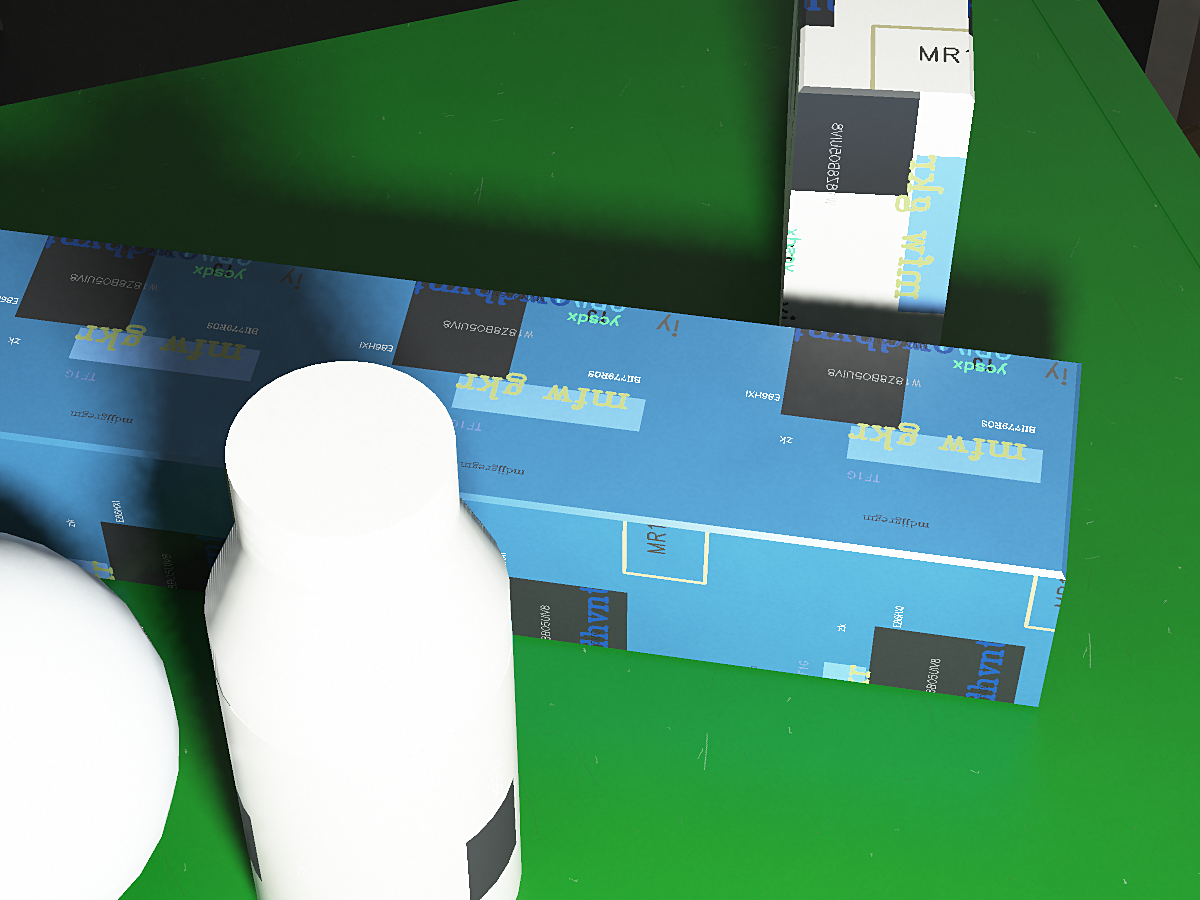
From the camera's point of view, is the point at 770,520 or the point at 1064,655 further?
the point at 1064,655

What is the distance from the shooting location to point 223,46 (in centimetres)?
268.4

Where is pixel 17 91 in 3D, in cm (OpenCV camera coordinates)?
(-56.6, -34.8, 264.2)

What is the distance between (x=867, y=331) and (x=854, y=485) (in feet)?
0.198

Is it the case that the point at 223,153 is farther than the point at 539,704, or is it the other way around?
the point at 223,153

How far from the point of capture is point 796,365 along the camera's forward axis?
454 mm

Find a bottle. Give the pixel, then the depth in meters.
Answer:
(364, 648), 0.359 meters

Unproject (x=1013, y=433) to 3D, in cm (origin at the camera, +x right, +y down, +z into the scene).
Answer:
(6.8, -0.3, 44.4)

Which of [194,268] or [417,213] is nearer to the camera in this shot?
[194,268]

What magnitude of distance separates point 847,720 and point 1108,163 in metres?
0.145

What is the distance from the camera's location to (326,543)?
0.345m

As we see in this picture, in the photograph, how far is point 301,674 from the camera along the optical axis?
1.188 ft

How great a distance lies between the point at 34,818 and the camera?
1.249 feet

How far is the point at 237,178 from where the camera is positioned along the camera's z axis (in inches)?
21.04

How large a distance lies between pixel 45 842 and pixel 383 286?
0.124 m

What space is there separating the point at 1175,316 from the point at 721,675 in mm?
120

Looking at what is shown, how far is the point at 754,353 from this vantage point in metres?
0.455

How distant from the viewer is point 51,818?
382 mm
